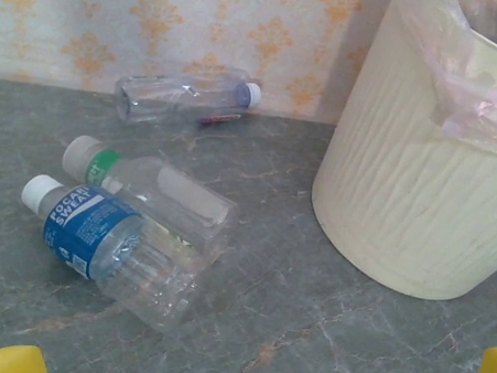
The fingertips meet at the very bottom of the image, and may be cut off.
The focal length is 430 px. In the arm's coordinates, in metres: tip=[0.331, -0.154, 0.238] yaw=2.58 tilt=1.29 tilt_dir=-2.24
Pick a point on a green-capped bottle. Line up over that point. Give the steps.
Green-capped bottle: at (151, 179)
Going straight down, the gripper lands: below the picture
Offset right in the picture ~ -0.042 m
Offset up in the picture ~ 0.244 m
Picture right, in the arm's axes = (cos(yaw), sin(yaw)) = (cos(2.58), sin(2.58)) = (-0.846, 0.533)
Picture up, in the arm's axes = (-sin(yaw), cos(yaw)) = (-0.533, -0.846)
Move = offset right * picture right + offset up * picture up = -0.042 * (-0.846, 0.533) + 0.244 * (-0.533, -0.846) = (-0.095, -0.229) m
Target = tip + move = (0.331, -0.154) + (-0.095, -0.229) = (0.236, -0.383) m
Length of the move = sqrt((-0.095)**2 + (-0.229)**2) = 0.248 m
Lined up before the move (within 0.02 m)? 0.248 >= 0.02, so no
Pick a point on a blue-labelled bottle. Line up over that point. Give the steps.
Blue-labelled bottle: at (101, 245)
Going straight down, the gripper lands: below the picture
Offset right in the picture ~ -0.063 m
Offset up in the picture ~ 0.161 m
Picture right, in the arm's axes = (cos(yaw), sin(yaw)) = (cos(2.58), sin(2.58)) = (-0.846, 0.533)
Picture up, in the arm's axes = (-sin(yaw), cos(yaw)) = (-0.533, -0.846)
Move = offset right * picture right + offset up * picture up = -0.063 * (-0.846, 0.533) + 0.161 * (-0.533, -0.846) = (-0.033, -0.170) m
Target = tip + move = (0.331, -0.154) + (-0.033, -0.170) = (0.298, -0.324) m
Length of the move = sqrt((-0.033)**2 + (-0.170)**2) = 0.173 m
Lined up before the move (within 0.02 m)? 0.173 >= 0.02, so no
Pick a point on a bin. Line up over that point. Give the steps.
Bin: at (427, 206)
Going straight down, the gripper lands: below the picture
Offset right in the picture ~ 0.183 m
Offset up in the picture ~ 0.222 m
Picture right, in the arm's axes = (cos(yaw), sin(yaw)) = (cos(2.58), sin(2.58)) = (-0.846, 0.533)
Picture up, in the arm's axes = (-sin(yaw), cos(yaw)) = (-0.533, -0.846)
Move = offset right * picture right + offset up * picture up = 0.183 * (-0.846, 0.533) + 0.222 * (-0.533, -0.846) = (-0.273, -0.090) m
Target = tip + move = (0.331, -0.154) + (-0.273, -0.090) = (0.058, -0.244) m
Length of the move = sqrt((-0.273)**2 + (-0.090)**2) = 0.287 m
Lined up before the move (within 0.02 m)? 0.287 >= 0.02, so no
